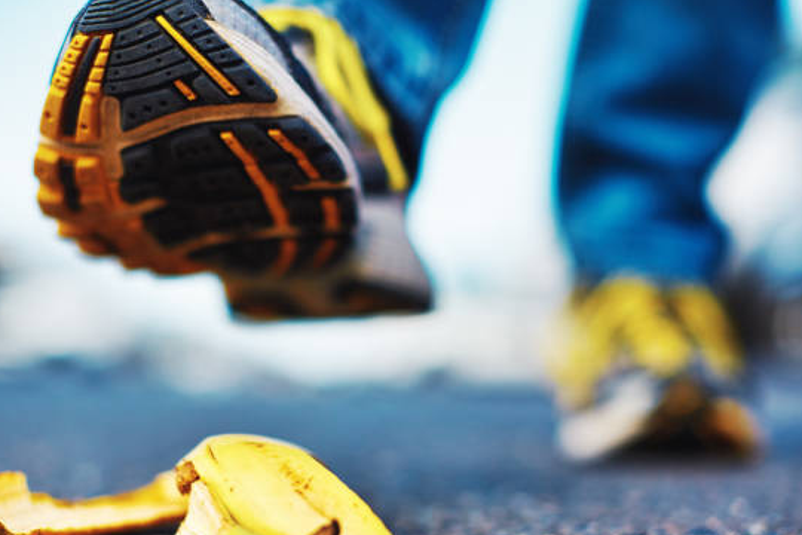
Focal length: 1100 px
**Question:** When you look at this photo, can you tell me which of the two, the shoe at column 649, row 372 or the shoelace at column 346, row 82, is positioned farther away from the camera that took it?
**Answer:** The shoe.

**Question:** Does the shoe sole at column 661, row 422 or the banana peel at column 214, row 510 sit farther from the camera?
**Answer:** The shoe sole.

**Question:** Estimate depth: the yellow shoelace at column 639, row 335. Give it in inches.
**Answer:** About 26 inches.

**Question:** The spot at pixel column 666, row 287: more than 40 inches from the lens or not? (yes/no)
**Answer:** No.

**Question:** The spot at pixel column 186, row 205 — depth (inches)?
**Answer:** About 19 inches.

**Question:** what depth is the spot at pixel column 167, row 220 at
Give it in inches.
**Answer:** About 19 inches.

